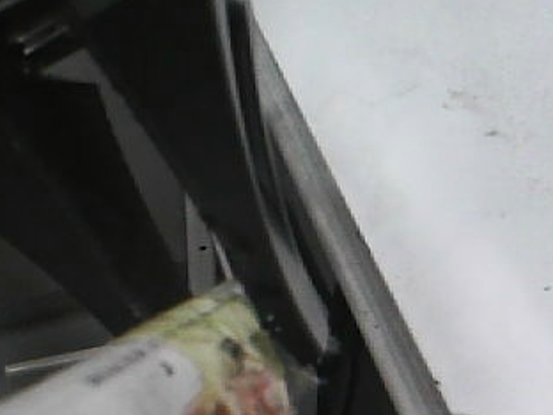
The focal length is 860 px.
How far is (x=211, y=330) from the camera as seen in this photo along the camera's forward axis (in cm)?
12.7

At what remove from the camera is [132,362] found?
9.7 cm

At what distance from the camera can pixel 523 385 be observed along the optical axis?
11.94 inches

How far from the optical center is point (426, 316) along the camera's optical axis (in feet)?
1.123

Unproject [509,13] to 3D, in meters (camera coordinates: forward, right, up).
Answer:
(0.370, 0.099, 0.082)

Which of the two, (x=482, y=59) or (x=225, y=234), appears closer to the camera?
(x=225, y=234)

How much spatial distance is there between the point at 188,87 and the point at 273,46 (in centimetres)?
34.9

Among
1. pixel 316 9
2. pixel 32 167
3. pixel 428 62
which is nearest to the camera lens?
pixel 32 167

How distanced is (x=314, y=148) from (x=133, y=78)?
291 mm

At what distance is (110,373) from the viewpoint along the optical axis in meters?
0.092

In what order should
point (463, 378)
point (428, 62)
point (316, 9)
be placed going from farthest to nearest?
point (316, 9) > point (428, 62) > point (463, 378)

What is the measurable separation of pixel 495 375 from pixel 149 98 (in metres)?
0.216

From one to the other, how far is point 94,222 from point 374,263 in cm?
24.0

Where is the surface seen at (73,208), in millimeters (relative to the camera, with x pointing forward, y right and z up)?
(141, -33, 0)

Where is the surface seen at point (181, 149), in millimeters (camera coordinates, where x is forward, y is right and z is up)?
(139, -15, 9)

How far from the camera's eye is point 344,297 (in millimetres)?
371

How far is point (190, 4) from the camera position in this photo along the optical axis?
0.129 m

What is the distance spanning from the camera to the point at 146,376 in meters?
0.096

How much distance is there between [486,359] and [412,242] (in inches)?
2.54

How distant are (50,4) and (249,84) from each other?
33mm

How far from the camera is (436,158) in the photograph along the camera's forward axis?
370 mm

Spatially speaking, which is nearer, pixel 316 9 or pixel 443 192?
pixel 443 192

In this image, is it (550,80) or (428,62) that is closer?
(550,80)
